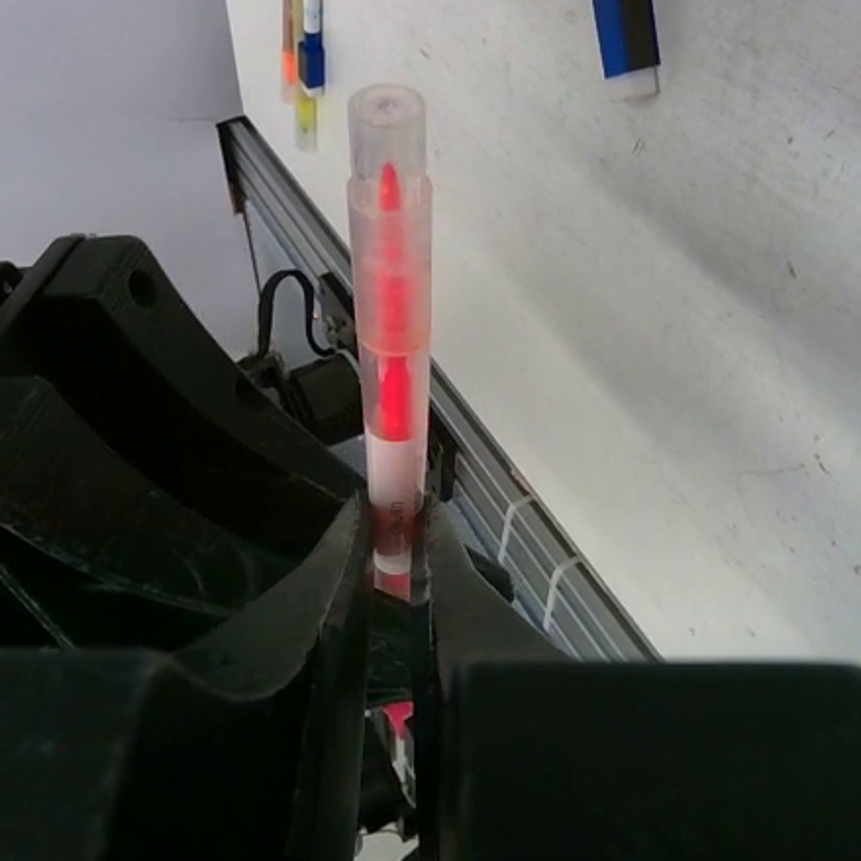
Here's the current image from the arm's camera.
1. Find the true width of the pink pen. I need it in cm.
1.0
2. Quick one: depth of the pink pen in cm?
9.5
